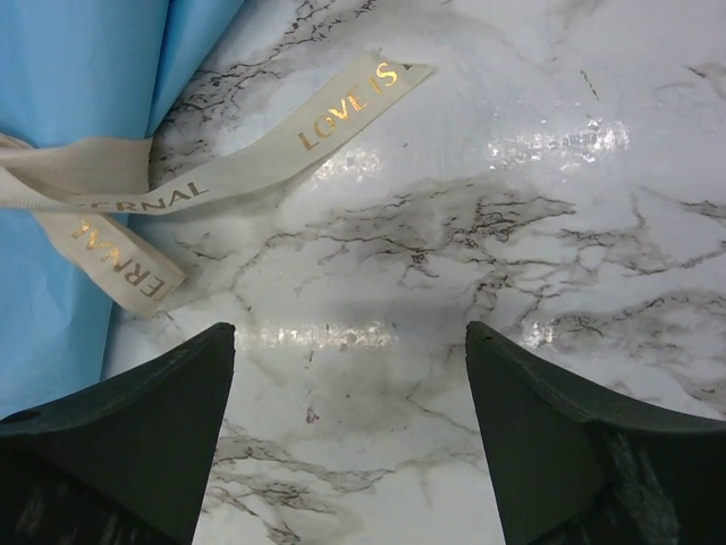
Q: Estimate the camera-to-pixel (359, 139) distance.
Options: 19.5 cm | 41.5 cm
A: 19.5 cm
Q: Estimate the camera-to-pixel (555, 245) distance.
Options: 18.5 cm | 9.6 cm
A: 18.5 cm
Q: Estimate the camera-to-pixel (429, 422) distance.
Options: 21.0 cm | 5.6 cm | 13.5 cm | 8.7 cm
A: 21.0 cm
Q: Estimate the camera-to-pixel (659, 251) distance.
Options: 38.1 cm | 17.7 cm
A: 17.7 cm
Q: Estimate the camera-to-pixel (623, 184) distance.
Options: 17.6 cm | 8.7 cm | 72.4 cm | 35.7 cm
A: 17.6 cm
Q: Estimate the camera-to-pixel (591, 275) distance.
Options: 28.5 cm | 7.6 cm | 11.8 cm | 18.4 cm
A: 18.4 cm
